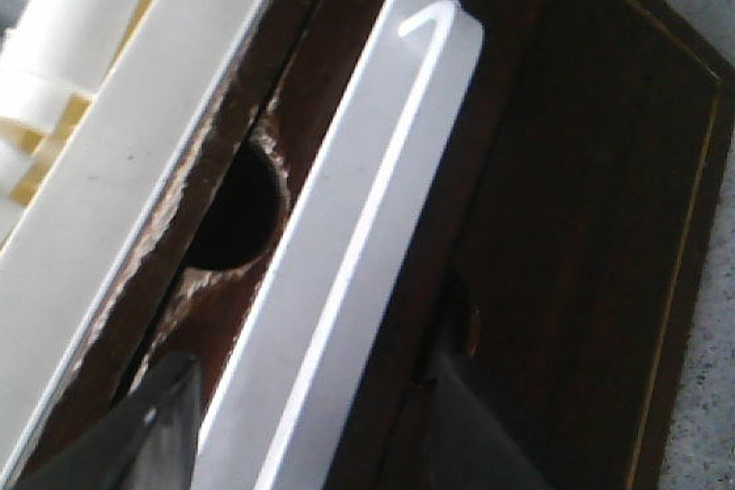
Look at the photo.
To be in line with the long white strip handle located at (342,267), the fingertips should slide 0.7 cm right.
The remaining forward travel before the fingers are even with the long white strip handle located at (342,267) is 4.3 cm.
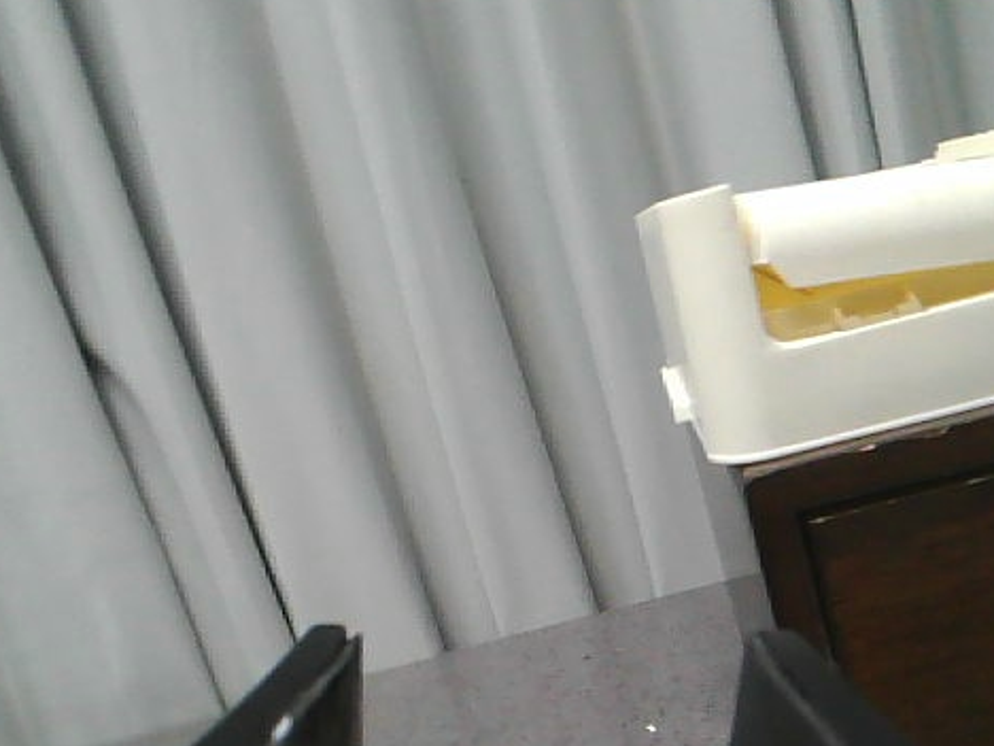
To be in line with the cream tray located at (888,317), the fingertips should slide 9.1 cm right.
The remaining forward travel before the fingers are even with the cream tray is 16.6 cm.
